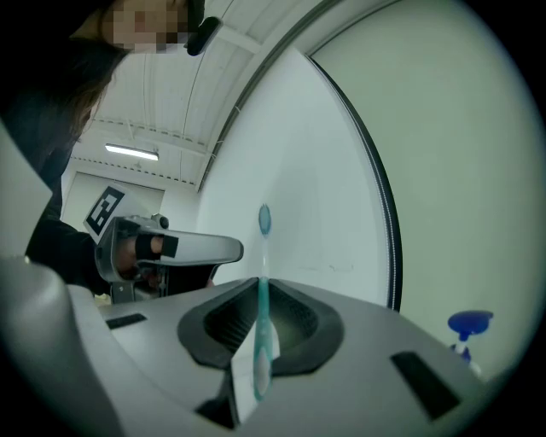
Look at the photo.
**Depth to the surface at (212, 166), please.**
Somewhere near 2.23 m.

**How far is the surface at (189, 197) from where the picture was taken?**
Somewhere near 3.34 m.

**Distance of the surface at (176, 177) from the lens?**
It's roughly 2.90 m from the lens.

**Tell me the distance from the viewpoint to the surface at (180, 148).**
Close to 1.80 m.

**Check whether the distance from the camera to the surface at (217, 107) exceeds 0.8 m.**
yep

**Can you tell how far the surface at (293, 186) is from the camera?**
The surface at (293, 186) sits about 0.32 m away.

